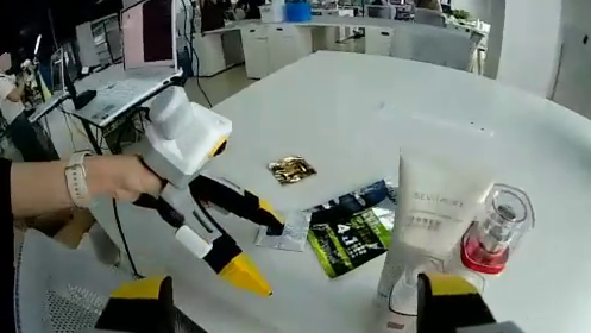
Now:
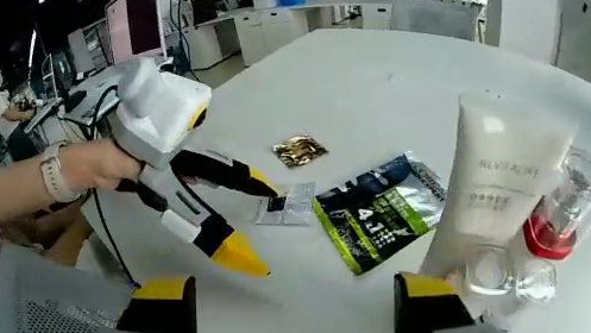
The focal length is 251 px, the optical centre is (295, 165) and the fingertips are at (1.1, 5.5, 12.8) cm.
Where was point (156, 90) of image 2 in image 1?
[185, 119]
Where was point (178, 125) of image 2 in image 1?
[201, 151]
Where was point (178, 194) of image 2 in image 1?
[195, 213]
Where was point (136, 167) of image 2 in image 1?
[158, 184]
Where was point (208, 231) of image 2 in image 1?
[218, 249]
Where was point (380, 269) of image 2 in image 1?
[351, 275]
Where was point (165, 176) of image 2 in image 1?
[184, 196]
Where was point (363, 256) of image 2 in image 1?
[338, 263]
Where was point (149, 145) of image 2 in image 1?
[173, 166]
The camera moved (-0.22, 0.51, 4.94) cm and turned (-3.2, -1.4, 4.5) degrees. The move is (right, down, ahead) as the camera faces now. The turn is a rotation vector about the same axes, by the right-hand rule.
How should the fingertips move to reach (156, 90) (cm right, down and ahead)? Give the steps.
Match in image 1: (185, 119)
Lens distortion: too large to triangulate
Depth: about 15.5 cm
Right of the camera: about -10.0 cm
Down from the camera: about -5.4 cm
Offset = (right, down, depth) - fingertips = (-10.0, -5.4, 15.5) - (1.1, 5.5, 12.8) = (-11.1, -10.9, 2.7) cm
Between the fingers? no
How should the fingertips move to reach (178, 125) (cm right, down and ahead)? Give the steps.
Match in image 1: (201, 151)
Lens distortion: too large to triangulate
Depth: about 17.1 cm
Right of the camera: about -8.7 cm
Down from the camera: about -3.0 cm
Offset = (right, down, depth) - fingertips = (-8.7, -3.0, 17.1) - (1.1, 5.5, 12.8) = (-9.8, -8.5, 4.3) cm
Between the fingers? no
